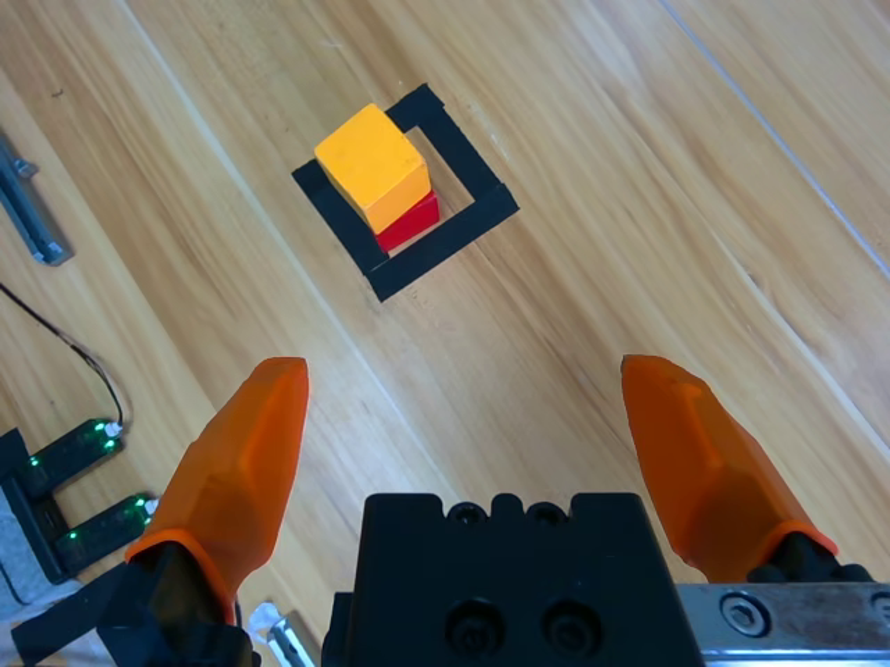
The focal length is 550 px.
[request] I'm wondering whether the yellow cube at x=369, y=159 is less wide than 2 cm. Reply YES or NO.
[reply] NO
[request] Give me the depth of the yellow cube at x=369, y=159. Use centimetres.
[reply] 25.7 cm
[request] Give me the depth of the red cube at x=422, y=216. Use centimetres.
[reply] 31.0 cm
